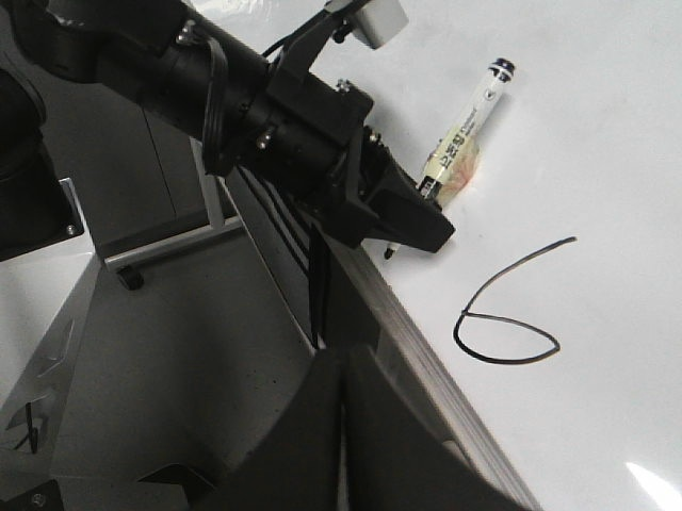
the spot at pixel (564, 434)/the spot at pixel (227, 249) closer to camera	The spot at pixel (564, 434).
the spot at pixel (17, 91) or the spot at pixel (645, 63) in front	The spot at pixel (645, 63).
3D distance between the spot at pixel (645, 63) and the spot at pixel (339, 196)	189 mm.
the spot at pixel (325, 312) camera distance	719 mm.
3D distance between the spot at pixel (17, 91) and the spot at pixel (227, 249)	1086 mm.
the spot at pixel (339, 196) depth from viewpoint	278 mm.
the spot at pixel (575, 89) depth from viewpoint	315 mm.
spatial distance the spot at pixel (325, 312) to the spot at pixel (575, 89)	475 mm.
